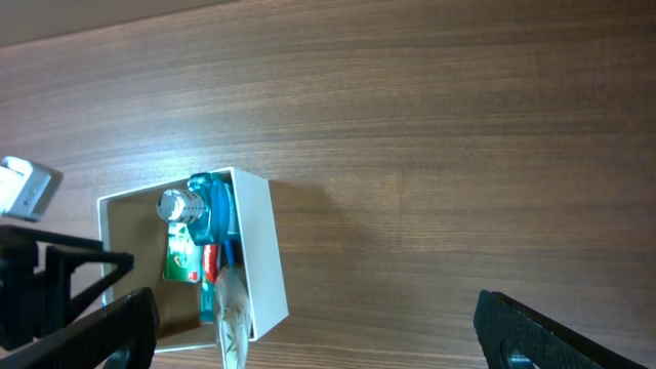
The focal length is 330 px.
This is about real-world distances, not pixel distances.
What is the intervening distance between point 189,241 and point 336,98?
0.914 ft

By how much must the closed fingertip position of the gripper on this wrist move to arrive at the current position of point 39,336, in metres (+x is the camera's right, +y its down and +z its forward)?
(-0.213, 0.080, 0.152)

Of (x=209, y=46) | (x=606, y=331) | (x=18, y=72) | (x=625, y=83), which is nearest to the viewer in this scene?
(x=606, y=331)

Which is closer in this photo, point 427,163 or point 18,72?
point 427,163

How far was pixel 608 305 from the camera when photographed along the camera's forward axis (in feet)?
1.18

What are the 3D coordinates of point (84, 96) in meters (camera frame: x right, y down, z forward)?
(-0.411, -0.149, 0.563)

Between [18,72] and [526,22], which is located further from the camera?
[18,72]

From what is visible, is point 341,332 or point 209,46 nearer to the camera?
point 341,332

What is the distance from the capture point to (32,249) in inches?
9.69

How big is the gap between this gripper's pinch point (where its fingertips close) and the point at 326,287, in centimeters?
35.0

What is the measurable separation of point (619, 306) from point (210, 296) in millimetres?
482

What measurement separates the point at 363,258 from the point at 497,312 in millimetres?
345

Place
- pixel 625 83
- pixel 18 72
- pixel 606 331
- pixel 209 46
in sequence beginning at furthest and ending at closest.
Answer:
pixel 18 72
pixel 209 46
pixel 625 83
pixel 606 331

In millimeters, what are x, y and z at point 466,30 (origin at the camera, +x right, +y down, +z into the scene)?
(187, -202, 434)

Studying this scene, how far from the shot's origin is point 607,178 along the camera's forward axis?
1.234 feet

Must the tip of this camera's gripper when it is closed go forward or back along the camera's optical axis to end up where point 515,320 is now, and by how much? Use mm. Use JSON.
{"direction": "back", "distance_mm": 17}

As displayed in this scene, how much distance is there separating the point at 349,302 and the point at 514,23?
41.6 centimetres

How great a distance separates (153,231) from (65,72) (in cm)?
35.3

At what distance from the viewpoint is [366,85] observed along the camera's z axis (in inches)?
17.88

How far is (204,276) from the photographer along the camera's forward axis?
0.45 metres

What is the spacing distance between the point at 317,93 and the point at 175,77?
9.33 inches

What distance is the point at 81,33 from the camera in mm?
583

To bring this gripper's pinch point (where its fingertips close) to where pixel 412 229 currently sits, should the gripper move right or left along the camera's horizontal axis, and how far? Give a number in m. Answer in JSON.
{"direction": "right", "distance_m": 0.110}

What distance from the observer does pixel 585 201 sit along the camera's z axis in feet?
1.24

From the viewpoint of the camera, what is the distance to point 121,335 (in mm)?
77

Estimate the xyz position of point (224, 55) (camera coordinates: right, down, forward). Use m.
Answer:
(-0.154, -0.197, 0.511)

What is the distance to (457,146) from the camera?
41.7cm
